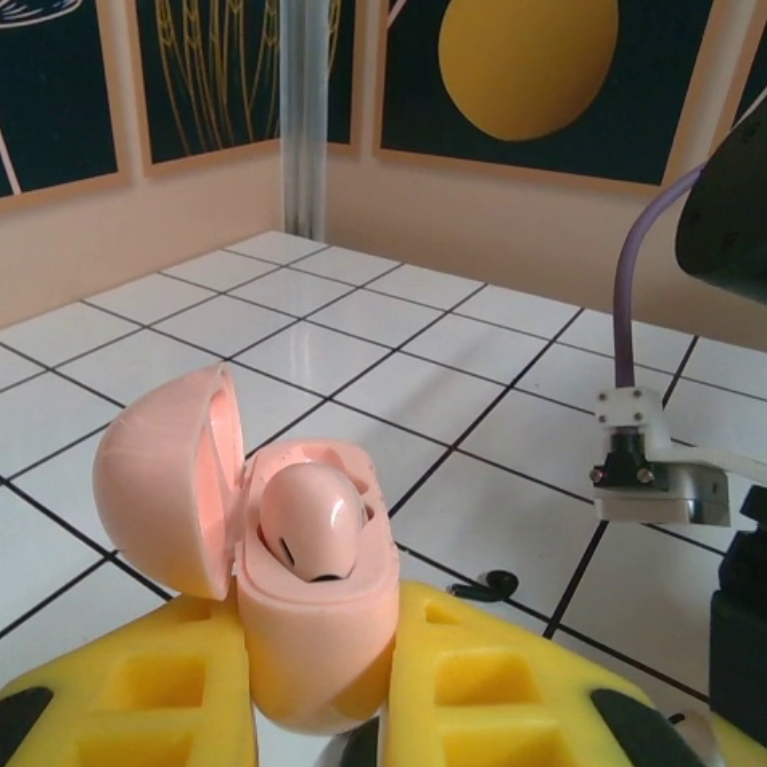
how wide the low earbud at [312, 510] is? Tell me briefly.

The low earbud at [312, 510] has a width of 13 mm.

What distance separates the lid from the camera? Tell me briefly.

The camera is separated from the lid by 73 mm.

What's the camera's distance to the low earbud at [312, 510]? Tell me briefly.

In this image, the depth of the low earbud at [312, 510] is roughly 74 mm.

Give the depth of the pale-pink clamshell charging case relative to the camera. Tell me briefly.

The pale-pink clamshell charging case lies at roughly 69 mm from the camera.

